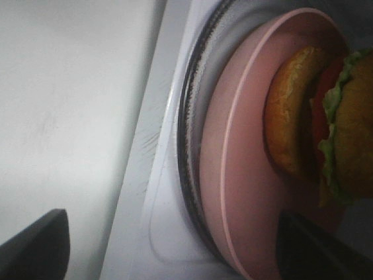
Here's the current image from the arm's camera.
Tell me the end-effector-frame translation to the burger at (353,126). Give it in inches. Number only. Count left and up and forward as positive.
(-4.8, 0.2, 4.3)
